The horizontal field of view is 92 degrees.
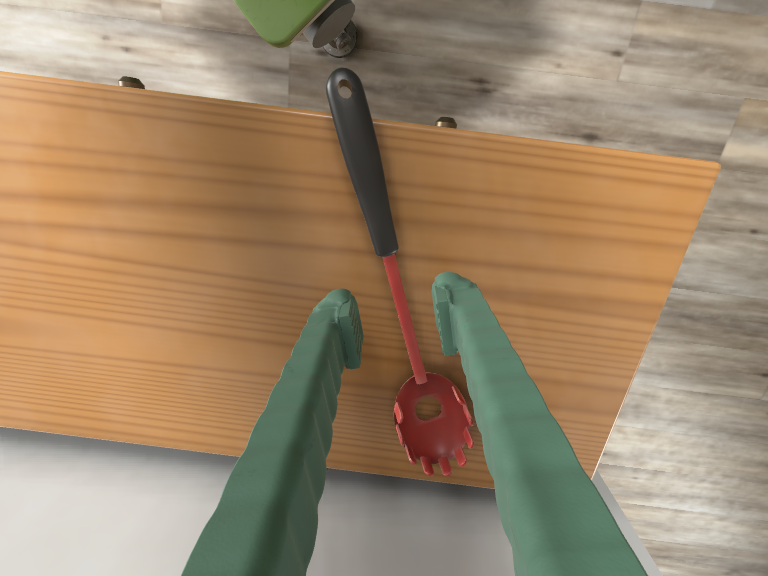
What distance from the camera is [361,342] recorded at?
0.230 meters

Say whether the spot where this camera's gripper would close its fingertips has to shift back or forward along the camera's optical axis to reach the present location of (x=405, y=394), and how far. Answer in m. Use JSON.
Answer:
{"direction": "forward", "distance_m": 0.077}

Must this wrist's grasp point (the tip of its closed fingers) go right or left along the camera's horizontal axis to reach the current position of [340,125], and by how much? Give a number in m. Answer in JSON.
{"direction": "left", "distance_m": 0.036}

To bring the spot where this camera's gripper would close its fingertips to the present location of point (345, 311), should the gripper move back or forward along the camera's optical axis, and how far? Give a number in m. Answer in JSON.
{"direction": "back", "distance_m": 0.030}

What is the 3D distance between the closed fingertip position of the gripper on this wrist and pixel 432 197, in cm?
9.2

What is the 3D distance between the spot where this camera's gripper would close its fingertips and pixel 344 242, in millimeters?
79

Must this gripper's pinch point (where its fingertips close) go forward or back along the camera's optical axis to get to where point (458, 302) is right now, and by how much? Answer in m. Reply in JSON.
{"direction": "back", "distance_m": 0.038}

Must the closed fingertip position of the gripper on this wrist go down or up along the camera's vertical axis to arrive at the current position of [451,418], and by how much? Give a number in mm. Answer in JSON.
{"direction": "down", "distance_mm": 97}

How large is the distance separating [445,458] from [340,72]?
302 mm

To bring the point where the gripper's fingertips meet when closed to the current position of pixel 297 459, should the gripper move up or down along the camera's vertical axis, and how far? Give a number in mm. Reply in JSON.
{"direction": "down", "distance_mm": 30}

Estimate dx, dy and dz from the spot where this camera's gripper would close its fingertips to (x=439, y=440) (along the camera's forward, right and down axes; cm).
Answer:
(9.1, 4.1, 11.7)

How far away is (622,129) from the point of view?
1018mm

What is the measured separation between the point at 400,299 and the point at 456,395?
0.289 ft

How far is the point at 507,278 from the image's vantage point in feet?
0.932

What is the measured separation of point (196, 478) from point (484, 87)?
107.0 centimetres

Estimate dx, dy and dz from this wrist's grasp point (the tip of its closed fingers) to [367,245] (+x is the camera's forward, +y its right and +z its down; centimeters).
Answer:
(4.7, -2.1, -4.9)

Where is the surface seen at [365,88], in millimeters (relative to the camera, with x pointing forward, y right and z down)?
(1011, -51, -547)

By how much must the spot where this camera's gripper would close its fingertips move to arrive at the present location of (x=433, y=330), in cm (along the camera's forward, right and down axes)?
(6.9, 3.2, 1.8)

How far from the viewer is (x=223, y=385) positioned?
0.329 meters

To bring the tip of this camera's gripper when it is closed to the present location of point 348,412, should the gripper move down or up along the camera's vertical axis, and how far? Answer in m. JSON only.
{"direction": "down", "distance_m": 0.096}
